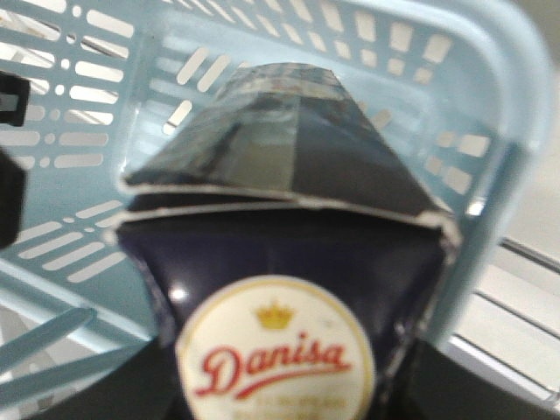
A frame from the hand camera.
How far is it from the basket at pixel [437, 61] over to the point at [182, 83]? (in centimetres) 19.3 cm
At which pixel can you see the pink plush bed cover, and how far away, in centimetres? The camera can't see the pink plush bed cover from here.
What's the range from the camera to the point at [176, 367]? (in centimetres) 5.8 cm
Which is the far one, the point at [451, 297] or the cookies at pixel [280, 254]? the point at [451, 297]
